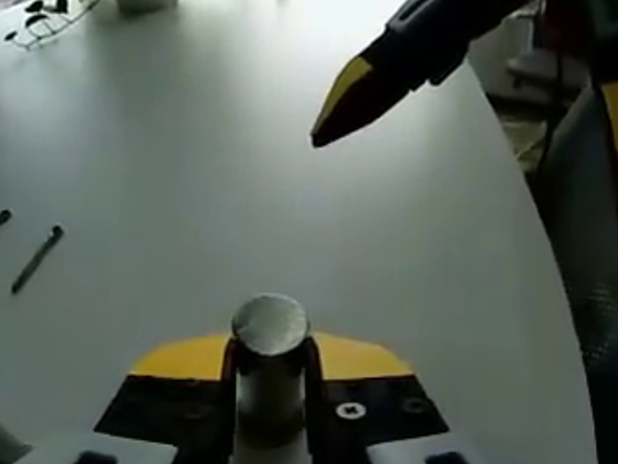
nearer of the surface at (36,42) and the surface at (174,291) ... surface at (174,291)
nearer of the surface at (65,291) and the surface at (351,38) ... surface at (65,291)
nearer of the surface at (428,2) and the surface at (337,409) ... surface at (337,409)
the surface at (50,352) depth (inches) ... 6.2
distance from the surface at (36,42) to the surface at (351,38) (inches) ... 20.2
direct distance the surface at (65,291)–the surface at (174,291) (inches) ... 2.2
